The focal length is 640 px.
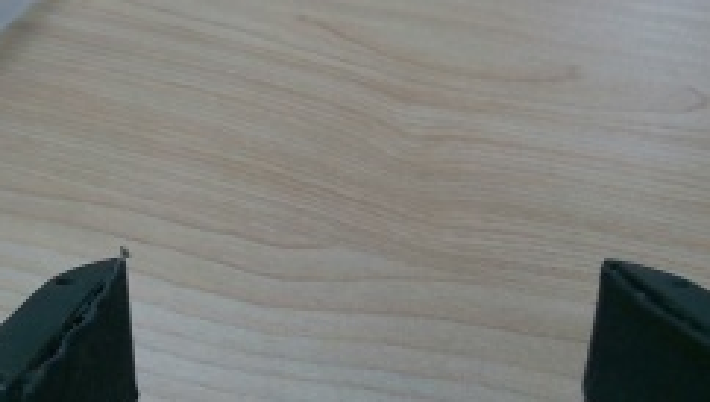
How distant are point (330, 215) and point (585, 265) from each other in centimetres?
7.2

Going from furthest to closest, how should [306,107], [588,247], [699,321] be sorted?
[306,107] → [588,247] → [699,321]

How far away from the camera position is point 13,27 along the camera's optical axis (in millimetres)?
226

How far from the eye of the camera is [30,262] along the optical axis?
0.165m

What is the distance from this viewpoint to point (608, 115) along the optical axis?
218mm

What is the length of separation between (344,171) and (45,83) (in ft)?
0.346

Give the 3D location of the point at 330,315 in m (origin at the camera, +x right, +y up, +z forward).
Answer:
(-0.007, -0.030, 0.163)

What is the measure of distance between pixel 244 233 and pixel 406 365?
0.058 m

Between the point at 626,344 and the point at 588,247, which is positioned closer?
the point at 626,344

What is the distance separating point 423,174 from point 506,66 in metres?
0.061

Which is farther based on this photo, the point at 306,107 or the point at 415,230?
the point at 306,107

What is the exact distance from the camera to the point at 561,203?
19.3cm

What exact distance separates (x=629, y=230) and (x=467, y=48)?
87 mm

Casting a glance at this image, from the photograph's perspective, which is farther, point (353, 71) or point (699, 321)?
point (353, 71)

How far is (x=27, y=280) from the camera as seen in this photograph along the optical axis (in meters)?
0.162

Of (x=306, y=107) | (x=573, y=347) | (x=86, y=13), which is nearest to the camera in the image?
(x=573, y=347)

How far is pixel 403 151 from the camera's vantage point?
20.2cm

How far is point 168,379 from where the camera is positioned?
14.8 centimetres

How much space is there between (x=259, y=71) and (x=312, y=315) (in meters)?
0.096

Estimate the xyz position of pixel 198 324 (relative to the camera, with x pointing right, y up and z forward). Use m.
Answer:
(-0.040, -0.031, 0.158)

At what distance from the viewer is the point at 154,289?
0.163 metres

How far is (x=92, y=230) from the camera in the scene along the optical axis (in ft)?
0.568

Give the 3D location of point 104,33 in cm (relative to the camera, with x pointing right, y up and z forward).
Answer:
(-9.0, 6.0, 22.7)
